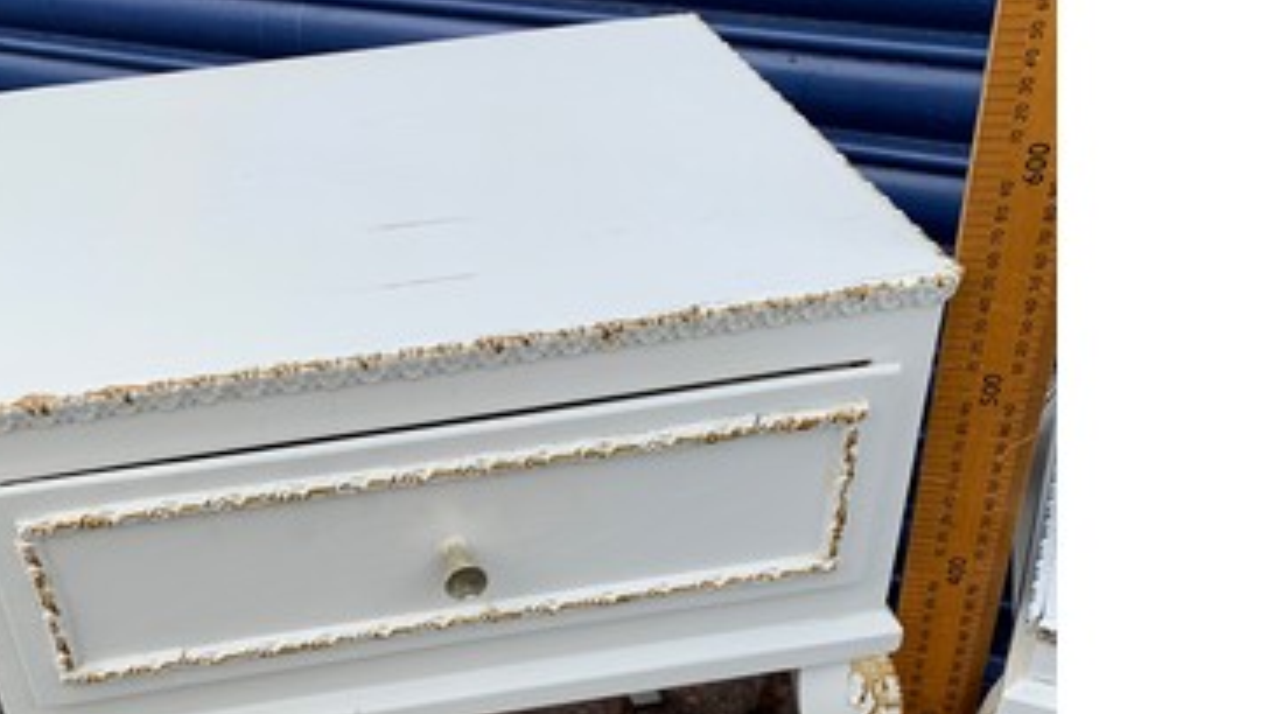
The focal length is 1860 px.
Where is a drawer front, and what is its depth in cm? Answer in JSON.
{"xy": [421, 530], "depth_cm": 85.4}
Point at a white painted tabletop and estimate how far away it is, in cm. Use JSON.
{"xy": [379, 215], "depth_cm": 89.3}
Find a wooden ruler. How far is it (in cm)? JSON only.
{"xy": [967, 460], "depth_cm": 94.4}
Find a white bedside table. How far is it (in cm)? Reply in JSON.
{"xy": [414, 428], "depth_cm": 82.6}
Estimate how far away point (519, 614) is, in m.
0.892
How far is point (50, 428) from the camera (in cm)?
79.8
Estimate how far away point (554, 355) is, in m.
0.809
